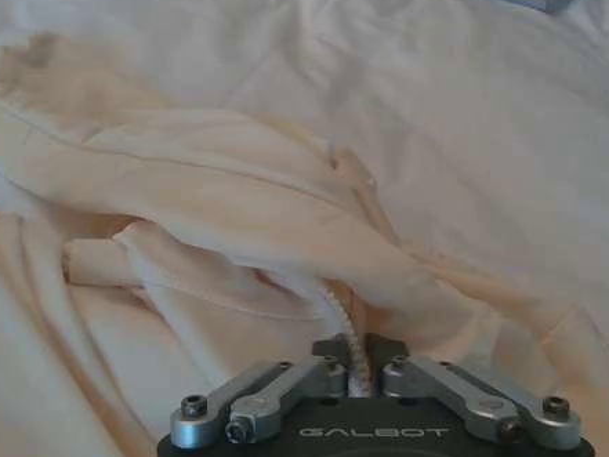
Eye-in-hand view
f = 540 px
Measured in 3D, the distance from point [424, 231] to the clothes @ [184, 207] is 0.184 m.
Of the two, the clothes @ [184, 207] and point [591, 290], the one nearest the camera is the clothes @ [184, 207].
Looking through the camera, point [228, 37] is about 0.519 m away.
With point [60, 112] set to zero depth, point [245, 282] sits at -0.129 m.
